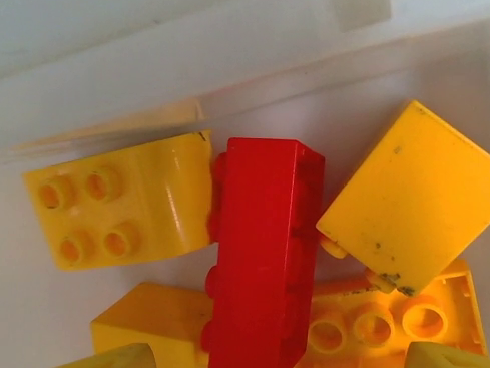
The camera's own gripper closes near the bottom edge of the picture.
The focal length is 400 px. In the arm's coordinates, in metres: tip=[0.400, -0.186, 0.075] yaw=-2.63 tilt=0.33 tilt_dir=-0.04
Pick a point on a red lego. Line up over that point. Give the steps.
Red lego: at (269, 177)
Spot straight below the gripper: (285, 350)
Offset right in the picture ≈ -0.006 m
Offset up in the picture ≈ 0.042 m
Picture right, in the arm's axes = (cos(yaw), sin(yaw)) = (cos(-2.63), sin(-2.63)) = (-0.872, -0.490)
Picture up, in the arm's axes = (-sin(yaw), cos(yaw)) = (0.490, -0.872)
Move = offset right · picture right + offset up · picture up = -0.006 · (-0.872, -0.490) + 0.042 · (0.490, -0.872) = (0.026, -0.034) m
Target = tip + move = (0.400, -0.186) + (0.026, -0.034) = (0.426, -0.220) m
Length of the move = √(0.026² + (-0.034)²) = 0.043 m
Already lined up (within 0.02 m)? 0.043 ≥ 0.02, so no
